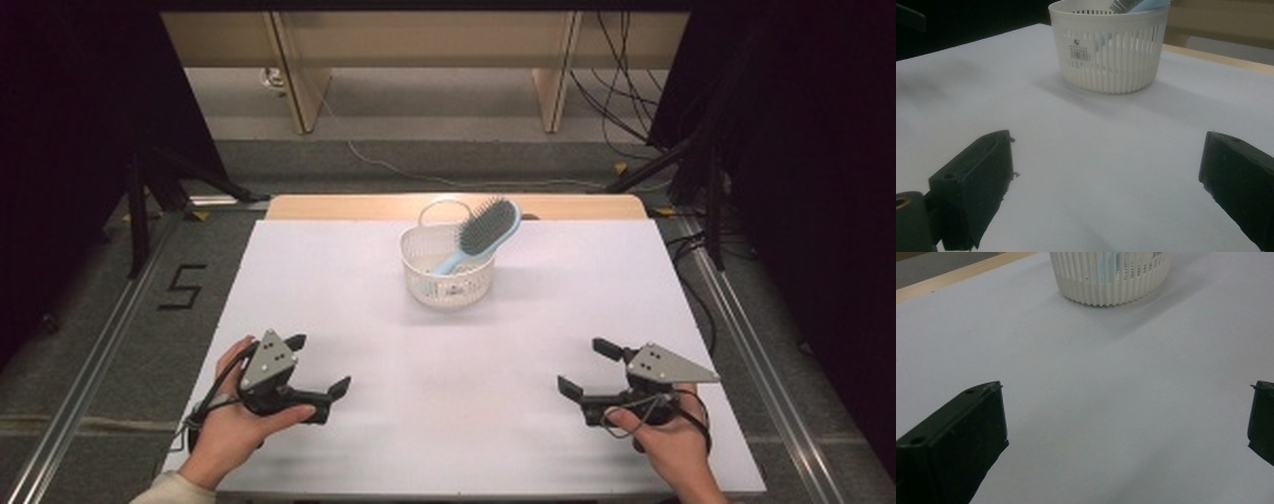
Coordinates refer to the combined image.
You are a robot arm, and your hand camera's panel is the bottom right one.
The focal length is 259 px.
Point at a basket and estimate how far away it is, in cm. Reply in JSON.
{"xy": [1113, 265], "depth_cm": 24.9}
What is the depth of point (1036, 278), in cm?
34.9
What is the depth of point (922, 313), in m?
0.303
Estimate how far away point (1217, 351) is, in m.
0.239
